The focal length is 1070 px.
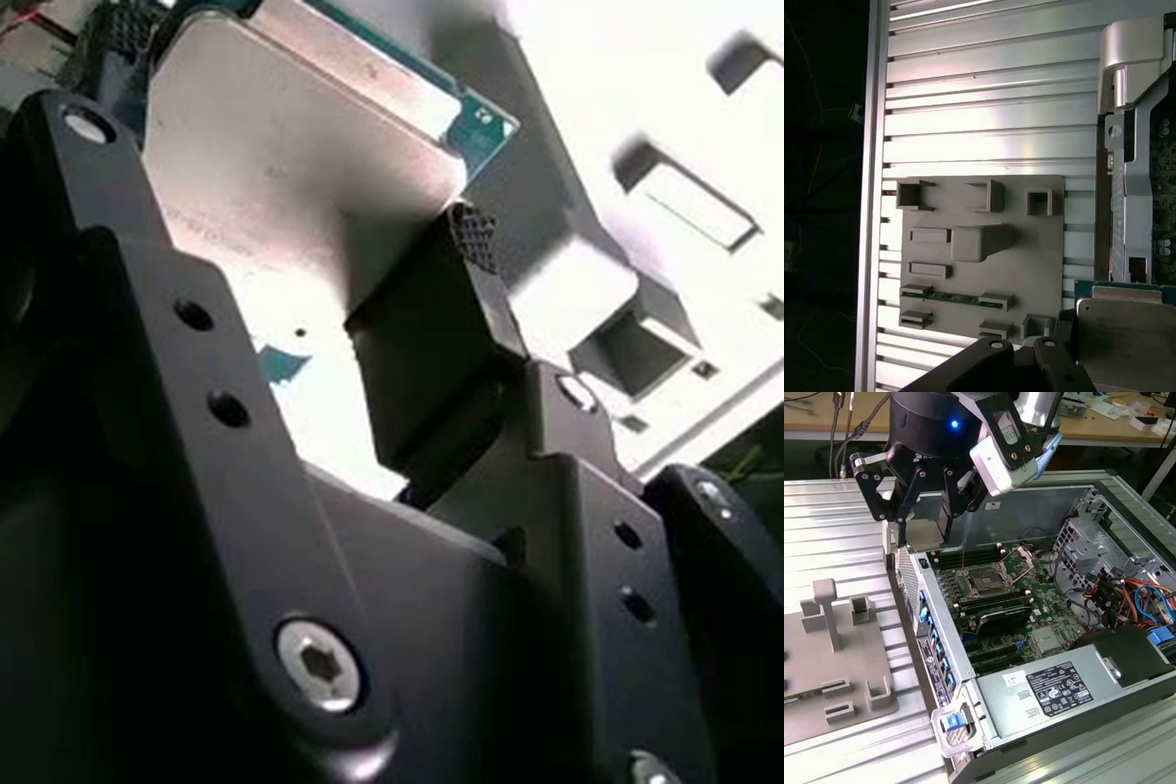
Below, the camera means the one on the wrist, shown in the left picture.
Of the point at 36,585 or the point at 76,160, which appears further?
the point at 76,160

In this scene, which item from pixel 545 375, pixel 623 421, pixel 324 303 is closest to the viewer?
pixel 545 375

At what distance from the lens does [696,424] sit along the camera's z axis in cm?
52.6

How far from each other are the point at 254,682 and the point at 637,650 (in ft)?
0.138

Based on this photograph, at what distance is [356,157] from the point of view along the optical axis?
0.157 metres

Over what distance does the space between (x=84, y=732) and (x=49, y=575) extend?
1.2 centimetres

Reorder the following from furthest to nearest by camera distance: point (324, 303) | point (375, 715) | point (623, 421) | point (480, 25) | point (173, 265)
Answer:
point (623, 421)
point (480, 25)
point (324, 303)
point (173, 265)
point (375, 715)

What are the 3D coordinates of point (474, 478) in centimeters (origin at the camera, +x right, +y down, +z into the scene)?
(0.9, 1.0, 12.8)

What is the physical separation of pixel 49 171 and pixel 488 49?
0.295 m

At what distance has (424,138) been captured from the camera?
0.158 m

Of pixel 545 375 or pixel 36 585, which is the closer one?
pixel 36 585

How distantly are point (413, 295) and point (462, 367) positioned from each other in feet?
0.069

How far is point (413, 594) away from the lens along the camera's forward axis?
3.64 inches

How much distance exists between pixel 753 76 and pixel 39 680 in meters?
0.379

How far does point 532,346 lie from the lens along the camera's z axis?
28.8 centimetres

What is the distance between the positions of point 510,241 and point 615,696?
216mm

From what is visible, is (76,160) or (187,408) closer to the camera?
(187,408)

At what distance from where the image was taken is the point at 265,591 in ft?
0.231

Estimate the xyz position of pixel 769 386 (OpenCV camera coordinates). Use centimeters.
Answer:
(16.6, -0.2, 51.5)

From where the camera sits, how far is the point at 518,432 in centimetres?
12.8

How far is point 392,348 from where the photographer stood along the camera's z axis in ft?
0.533

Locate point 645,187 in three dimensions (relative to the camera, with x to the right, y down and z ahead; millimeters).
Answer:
(92, -76, 417)

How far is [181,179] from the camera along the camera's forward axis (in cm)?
15.0
